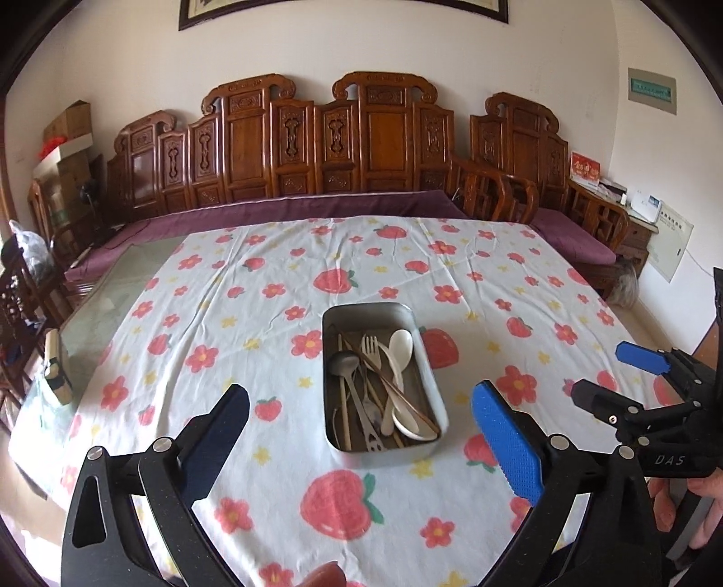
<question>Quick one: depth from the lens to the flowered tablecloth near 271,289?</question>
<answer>approximately 49.9 cm</answer>
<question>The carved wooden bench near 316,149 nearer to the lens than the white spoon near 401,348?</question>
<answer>no</answer>
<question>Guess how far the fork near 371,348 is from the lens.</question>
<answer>approximately 37.0 cm</answer>
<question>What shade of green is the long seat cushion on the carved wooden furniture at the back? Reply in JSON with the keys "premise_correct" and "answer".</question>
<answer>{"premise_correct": false, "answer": "The long seat cushion is purple, not green."}</answer>
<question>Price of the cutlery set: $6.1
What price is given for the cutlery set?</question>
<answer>$6.1</answer>
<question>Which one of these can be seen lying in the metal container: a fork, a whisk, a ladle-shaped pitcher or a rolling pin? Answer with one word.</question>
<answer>Fork</answer>
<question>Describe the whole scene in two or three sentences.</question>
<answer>A table covered with a white cloth printed with strawberries and flowers stands in a room, with a metal container of utensils on top. Behind it is ornately carved dark wooden seating against a pale wall. Black gripper arms with blue pads reach in from the bottom and right of the view.</answer>
